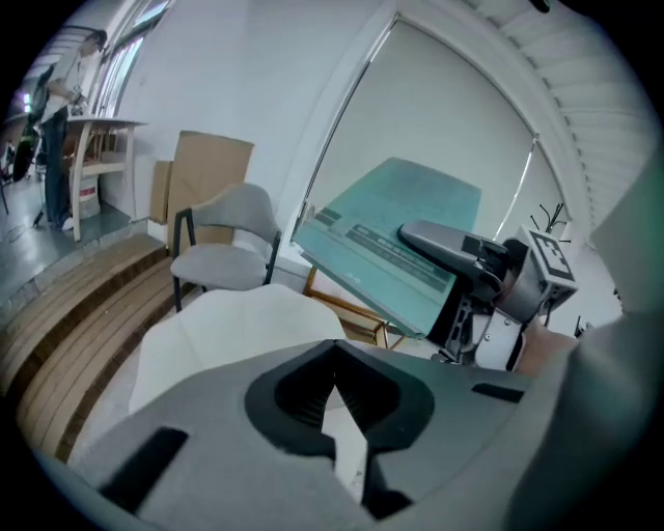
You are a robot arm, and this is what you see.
(1) I want to know how far the point at (272, 228) is from the camera. Use cm. Tell me briefly.
Solution: The depth is 76.0 centimeters.
(2) How far from the camera would you say the point at (301, 149) is? Use cm. Tell me briefly.
Solution: The point at (301, 149) sits about 72.5 centimeters away.
(3) The point at (301, 149) from the book at (374, 207), distance? Use cm. Tell me briefly.
Solution: Looks like 82.6 centimeters.
(4) What's the camera depth reading for the book at (374, 207)? Use cm. Tell me briefly.
Solution: Its depth is about 17.2 centimeters.
(5) camera to the point at (398, 277) distance pls
Use cm. Tell me briefly.
Solution: Maybe 13.2 centimeters.
(6) Does the point at (298, 343) or the point at (458, 268) sit farther from the camera? Tell me briefly.
Solution: The point at (298, 343) is farther.
(7) Would you say the point at (280, 223) lies more than 50 centimeters from where the camera is? (yes/no)
Solution: Yes.
